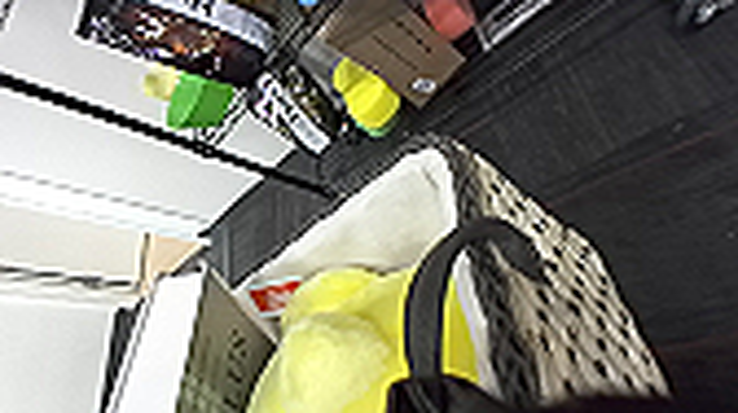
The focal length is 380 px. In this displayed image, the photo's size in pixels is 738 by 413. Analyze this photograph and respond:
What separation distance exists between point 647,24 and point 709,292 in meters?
0.481

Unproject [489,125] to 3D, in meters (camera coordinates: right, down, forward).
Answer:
(0.308, -0.199, 0.898)

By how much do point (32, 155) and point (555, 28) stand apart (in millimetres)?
1152

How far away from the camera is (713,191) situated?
0.570 metres

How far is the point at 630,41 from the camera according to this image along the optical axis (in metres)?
0.711

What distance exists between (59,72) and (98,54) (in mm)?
81

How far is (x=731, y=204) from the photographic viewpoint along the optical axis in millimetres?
551

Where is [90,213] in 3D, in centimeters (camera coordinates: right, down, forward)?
(-72.2, 0.8, 102.7)

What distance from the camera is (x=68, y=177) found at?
2.935 ft

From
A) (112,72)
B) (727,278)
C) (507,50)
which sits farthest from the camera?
(507,50)

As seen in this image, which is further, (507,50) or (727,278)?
(507,50)

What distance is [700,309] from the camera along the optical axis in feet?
1.793

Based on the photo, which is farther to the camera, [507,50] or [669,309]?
[507,50]

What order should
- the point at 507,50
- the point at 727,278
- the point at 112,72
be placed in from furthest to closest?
the point at 507,50
the point at 112,72
the point at 727,278

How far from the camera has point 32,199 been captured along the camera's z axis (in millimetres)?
925

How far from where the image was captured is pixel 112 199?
3.309 feet

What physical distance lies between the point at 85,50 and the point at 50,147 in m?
0.290

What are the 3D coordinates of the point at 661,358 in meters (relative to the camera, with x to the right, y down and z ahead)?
(0.450, 0.220, 0.566)

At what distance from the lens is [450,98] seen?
3.317 ft

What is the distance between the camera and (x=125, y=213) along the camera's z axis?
1.068 metres

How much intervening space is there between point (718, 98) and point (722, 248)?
235 millimetres

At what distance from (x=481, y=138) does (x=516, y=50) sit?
0.715ft

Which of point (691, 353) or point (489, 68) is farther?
point (489, 68)
